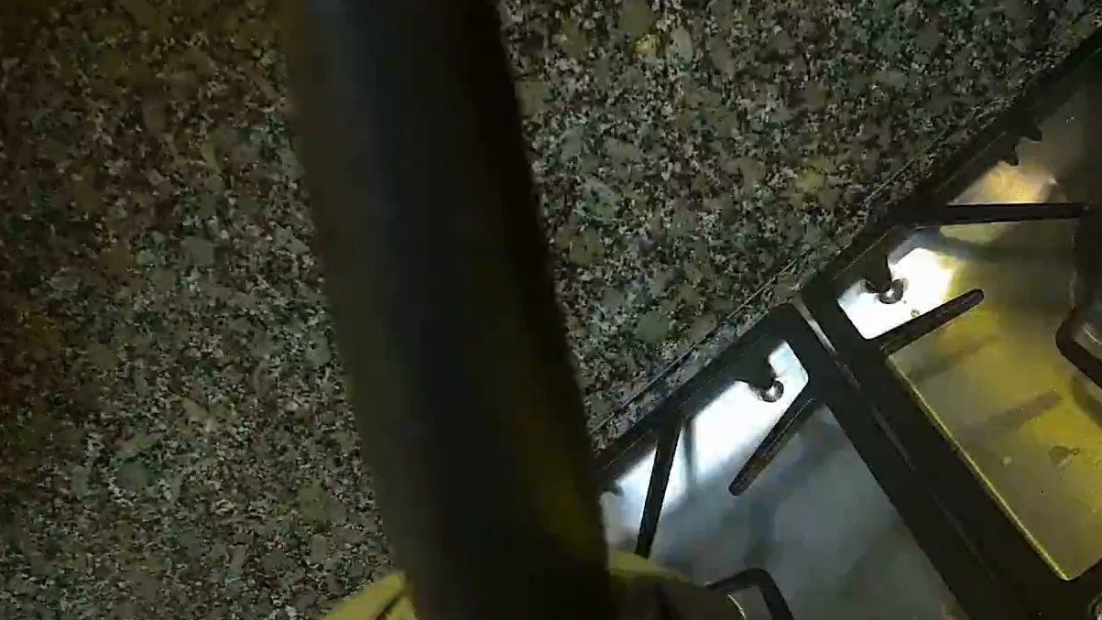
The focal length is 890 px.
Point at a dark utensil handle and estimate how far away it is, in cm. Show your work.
Position in the image: (418, 182)
Endpoints: (349, 380), (564, 334)
Apparent span = sqrt((564 - 349)^2 + (380 - 334)^2) = 220 px
Real span: about 2.1 cm
Distance = focal length * real span / apparent span = 890 * 2.1 / 220 = 8.5 cm
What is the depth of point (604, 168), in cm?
50.9
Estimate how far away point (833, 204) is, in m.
0.54
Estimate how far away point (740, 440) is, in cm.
46.9
